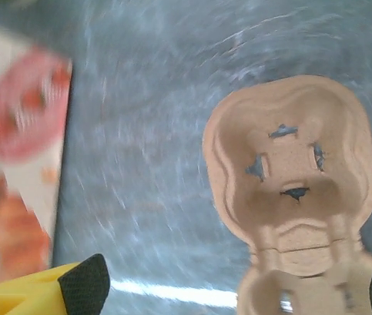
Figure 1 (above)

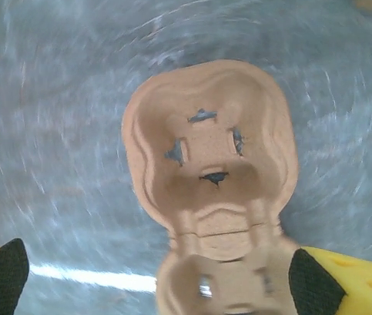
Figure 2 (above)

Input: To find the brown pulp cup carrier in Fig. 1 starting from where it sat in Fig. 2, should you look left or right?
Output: right
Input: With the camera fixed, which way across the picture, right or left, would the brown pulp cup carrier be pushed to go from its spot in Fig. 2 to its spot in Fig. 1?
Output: right
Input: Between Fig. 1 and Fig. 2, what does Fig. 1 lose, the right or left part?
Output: right
